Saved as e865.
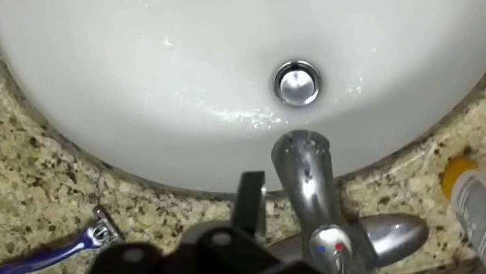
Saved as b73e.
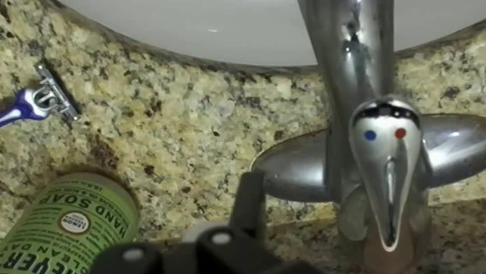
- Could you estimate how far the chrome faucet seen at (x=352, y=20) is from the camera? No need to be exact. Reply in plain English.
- The camera is 0.20 m from the chrome faucet seen at (x=352, y=20).
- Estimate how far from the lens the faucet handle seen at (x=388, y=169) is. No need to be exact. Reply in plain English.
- About 0.17 m from the camera.
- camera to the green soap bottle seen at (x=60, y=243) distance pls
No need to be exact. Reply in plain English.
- About 0.29 m from the camera.
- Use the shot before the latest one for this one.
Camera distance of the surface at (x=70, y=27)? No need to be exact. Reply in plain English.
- Its depth is about 0.39 m.
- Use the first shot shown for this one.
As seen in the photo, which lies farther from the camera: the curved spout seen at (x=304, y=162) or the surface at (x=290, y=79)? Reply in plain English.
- I think the surface at (x=290, y=79).
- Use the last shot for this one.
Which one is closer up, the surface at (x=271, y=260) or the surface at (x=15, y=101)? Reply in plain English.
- The surface at (x=271, y=260) is closer.
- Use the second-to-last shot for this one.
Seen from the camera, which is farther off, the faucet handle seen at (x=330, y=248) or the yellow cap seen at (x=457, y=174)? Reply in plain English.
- The yellow cap lies farther out.
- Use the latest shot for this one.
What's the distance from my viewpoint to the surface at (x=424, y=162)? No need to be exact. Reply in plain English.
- About 0.28 m.
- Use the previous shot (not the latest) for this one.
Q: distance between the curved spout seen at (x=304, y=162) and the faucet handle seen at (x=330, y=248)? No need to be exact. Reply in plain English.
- I'd say 0.06 m.
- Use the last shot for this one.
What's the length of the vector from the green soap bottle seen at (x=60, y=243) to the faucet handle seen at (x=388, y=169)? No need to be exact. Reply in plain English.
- Best guess: 0.20 m.
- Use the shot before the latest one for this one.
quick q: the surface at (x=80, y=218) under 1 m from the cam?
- Yes
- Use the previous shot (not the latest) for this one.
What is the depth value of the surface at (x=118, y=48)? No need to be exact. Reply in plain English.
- It's about 0.40 m away.
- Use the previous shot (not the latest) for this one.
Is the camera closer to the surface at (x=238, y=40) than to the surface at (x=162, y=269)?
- No
